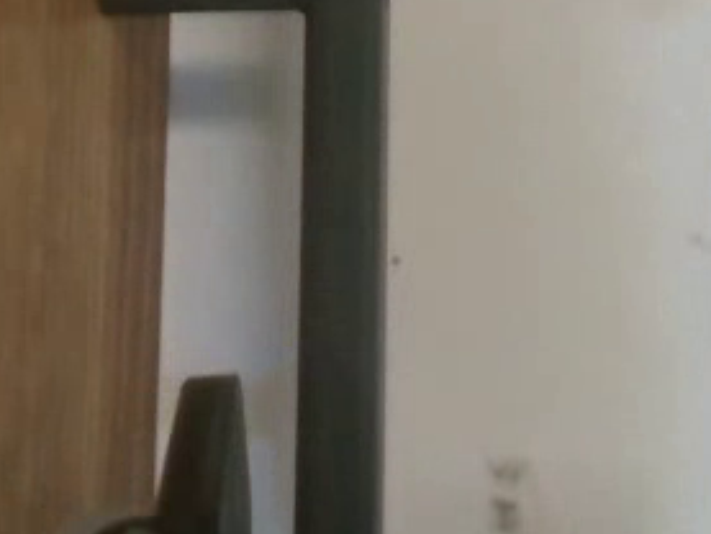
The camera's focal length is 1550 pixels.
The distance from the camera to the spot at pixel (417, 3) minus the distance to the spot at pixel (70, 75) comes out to 72 millimetres.
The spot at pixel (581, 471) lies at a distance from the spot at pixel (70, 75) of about 139 millimetres.
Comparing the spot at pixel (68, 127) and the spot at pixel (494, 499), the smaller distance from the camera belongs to the spot at pixel (68, 127).
